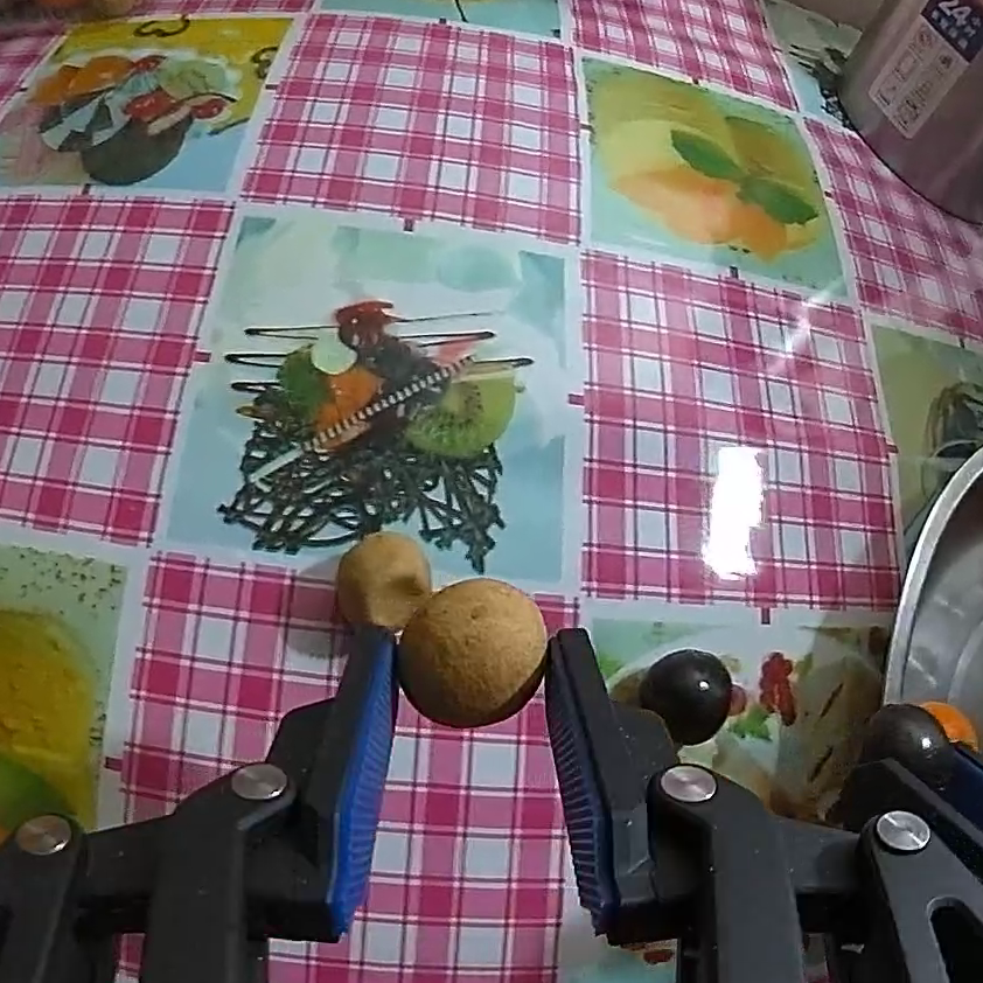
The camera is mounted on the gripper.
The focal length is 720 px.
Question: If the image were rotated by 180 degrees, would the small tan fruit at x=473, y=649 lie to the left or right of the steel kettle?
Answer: right

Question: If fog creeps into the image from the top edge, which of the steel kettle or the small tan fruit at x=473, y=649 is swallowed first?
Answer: the steel kettle

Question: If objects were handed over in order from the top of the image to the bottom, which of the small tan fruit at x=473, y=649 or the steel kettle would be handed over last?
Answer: the small tan fruit

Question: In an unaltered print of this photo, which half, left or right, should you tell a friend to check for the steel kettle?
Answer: right

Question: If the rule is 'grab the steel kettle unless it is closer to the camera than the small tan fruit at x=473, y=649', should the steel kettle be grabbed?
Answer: yes

